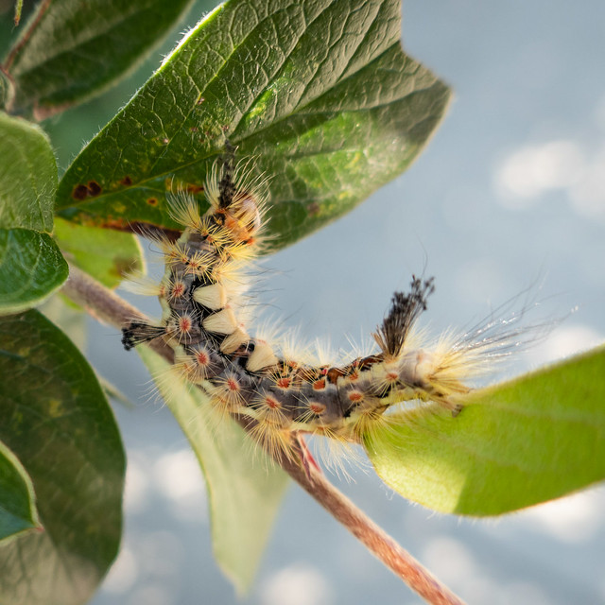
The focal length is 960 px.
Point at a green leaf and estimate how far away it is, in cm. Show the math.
Pixel: (226, 477)
Edge pixels: (143, 347), (252, 579)
Span in pixels = sqrt((252 - 143)^2 + (579 - 347)^2) = 256 px
Physical span: about 1.9 cm
Distance from the camera = focal length * physical span / span in pixels = 960 * 1.9 / 256 = 7.1 cm
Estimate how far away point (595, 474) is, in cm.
4.4
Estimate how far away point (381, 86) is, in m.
0.058
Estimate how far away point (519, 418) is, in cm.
4.9
